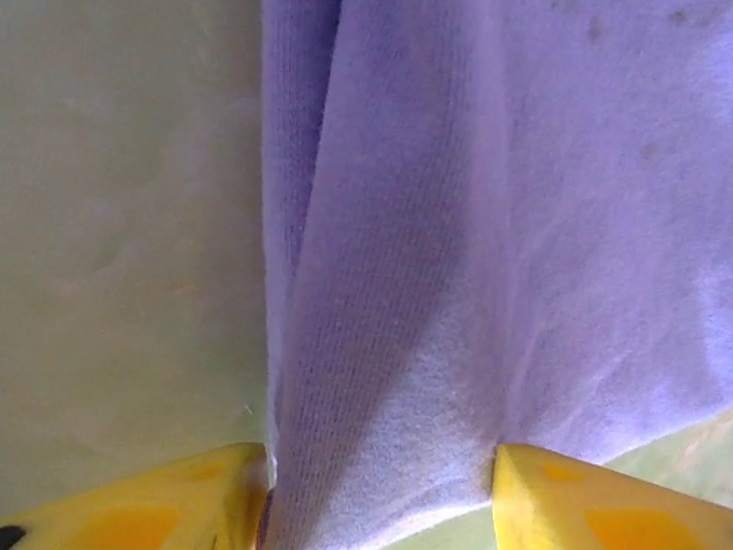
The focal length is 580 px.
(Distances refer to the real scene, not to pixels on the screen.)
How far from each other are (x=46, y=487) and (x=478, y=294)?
0.226ft

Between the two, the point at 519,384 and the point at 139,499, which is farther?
the point at 519,384

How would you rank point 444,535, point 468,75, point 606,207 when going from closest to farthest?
point 468,75 < point 606,207 < point 444,535

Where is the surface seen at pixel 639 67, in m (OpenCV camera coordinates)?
(0.051, -0.039, 0.106)

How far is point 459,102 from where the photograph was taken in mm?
81

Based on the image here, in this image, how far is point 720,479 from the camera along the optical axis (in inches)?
8.33

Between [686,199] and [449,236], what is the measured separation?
6.7cm

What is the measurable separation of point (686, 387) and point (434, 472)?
0.078 m

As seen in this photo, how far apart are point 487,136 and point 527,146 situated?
0.015 m

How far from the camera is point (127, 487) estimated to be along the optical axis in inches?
3.00

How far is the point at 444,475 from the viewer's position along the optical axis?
101mm

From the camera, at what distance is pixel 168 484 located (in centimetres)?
7.7

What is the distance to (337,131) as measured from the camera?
0.079m

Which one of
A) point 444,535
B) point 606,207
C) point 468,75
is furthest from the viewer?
point 444,535

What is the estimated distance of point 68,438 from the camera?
0.262ft

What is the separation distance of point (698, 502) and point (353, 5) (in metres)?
0.077

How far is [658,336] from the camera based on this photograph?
13.0 cm

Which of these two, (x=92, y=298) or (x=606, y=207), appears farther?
(x=606, y=207)

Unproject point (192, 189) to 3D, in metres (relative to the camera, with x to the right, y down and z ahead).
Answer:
(-0.023, -0.011, 0.076)

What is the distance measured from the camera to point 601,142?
10.8 cm

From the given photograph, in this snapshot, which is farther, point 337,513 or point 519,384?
point 519,384

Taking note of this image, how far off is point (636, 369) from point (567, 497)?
68 millimetres

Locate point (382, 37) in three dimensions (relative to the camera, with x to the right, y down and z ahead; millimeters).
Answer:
(2, -32, 77)
